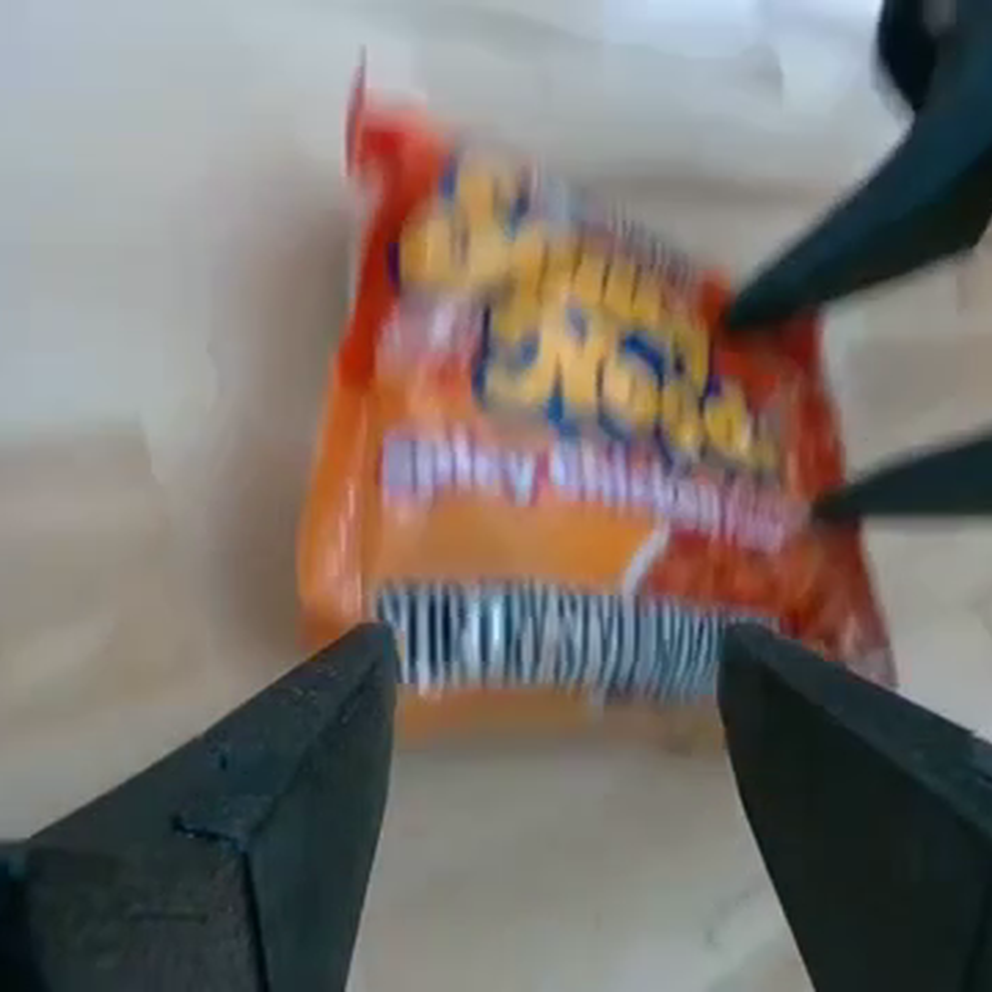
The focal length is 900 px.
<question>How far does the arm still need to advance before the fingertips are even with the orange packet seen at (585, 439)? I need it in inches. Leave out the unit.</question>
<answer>1.7</answer>
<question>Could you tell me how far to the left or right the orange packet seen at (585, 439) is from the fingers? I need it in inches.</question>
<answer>0.3 right</answer>
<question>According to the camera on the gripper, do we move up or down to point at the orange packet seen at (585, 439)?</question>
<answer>up</answer>
